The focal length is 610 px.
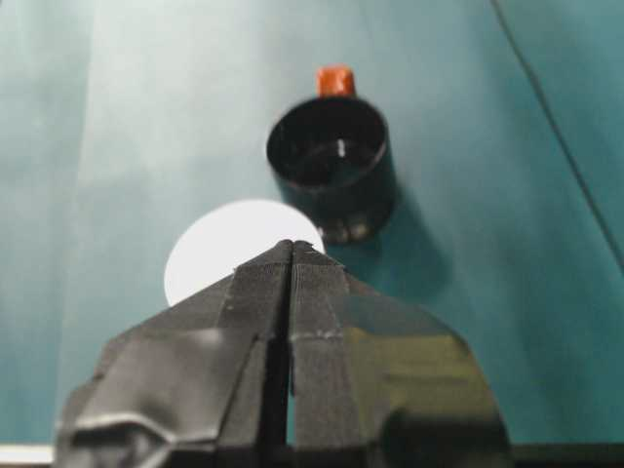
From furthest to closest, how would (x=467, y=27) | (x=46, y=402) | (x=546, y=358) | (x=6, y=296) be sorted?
(x=467, y=27), (x=6, y=296), (x=46, y=402), (x=546, y=358)

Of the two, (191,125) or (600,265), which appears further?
(191,125)

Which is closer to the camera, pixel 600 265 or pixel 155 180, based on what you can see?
pixel 600 265

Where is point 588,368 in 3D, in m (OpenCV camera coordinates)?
(0.136, 0.054, 0.313)

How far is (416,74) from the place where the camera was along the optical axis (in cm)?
44.7

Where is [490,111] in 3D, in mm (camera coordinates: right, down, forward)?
(114, -104, 415)

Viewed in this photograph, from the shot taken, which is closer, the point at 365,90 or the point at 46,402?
the point at 46,402

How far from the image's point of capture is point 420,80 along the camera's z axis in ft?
1.455

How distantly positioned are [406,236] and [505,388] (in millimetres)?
110

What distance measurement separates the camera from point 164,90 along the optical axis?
49.5cm

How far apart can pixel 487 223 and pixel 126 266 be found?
0.235m

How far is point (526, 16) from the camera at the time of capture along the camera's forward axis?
1.504 feet

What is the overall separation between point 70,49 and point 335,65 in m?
0.260

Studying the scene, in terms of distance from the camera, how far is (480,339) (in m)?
0.332

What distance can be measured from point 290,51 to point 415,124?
0.446ft

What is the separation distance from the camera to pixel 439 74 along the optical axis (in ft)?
1.455

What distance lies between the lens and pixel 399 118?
16.85 inches

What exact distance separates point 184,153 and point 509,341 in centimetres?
26.7

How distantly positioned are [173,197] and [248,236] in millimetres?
130

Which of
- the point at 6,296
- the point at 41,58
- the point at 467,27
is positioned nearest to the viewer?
the point at 6,296

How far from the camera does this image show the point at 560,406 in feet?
1.004

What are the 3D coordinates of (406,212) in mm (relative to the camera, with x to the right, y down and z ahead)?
(51, -32, 385)

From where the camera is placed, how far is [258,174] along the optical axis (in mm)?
426
